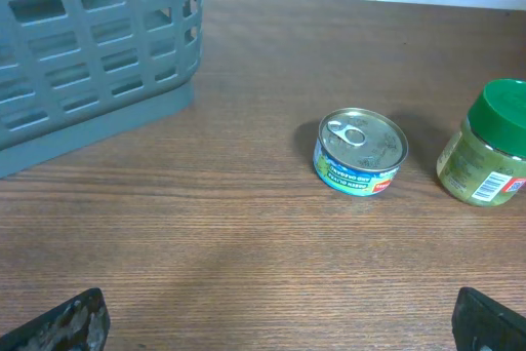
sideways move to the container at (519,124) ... 0.160 m right
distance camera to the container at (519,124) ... 0.225 m
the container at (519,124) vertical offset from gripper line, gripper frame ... 0.014 m up
